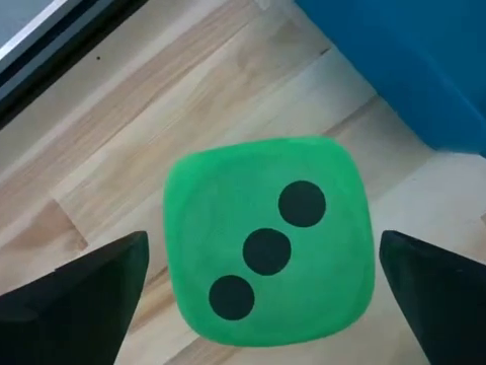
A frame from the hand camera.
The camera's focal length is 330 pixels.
To bring the green die to the blue tray at (455, 57), is the motion to the right or to the left in the image? Answer: right
Taking the blue tray at (455, 57) as the reference, is the green die farther or closer from the camera's point of view? Answer: closer
Answer up or down. In the frame, which way is the blue tray at (455, 57) from the green die? Answer: up
